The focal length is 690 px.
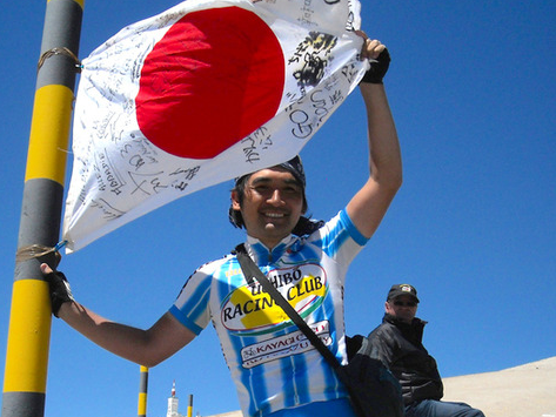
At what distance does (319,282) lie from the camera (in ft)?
8.70

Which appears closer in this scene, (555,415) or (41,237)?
(41,237)

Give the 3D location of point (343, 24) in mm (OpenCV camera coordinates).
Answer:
(292, -821, 3110)

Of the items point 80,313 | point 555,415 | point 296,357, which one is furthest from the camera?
point 555,415

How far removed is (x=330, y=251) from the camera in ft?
9.06

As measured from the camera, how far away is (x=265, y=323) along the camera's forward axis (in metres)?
2.56

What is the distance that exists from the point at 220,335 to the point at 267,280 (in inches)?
11.7

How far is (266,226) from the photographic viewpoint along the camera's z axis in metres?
2.81

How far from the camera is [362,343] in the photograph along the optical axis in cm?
263

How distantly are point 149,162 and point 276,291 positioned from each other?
91 centimetres

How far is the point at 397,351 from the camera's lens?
630cm

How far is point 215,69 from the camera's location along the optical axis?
3.08m

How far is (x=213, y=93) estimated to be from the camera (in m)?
3.07

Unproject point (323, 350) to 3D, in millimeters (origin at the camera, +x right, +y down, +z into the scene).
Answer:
(163, 507, 2460)

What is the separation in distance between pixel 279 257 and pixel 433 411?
3.84 meters

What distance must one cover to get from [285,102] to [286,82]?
98mm

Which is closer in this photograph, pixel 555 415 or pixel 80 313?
pixel 80 313

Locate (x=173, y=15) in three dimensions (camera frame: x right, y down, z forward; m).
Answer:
(-0.48, -0.89, 3.20)

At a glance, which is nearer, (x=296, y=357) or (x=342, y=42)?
(x=296, y=357)

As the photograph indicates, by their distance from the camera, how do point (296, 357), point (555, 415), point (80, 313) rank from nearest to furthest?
point (296, 357)
point (80, 313)
point (555, 415)

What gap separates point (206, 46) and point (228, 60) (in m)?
0.12

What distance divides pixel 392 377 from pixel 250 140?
120 centimetres

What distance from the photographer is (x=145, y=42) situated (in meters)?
3.23
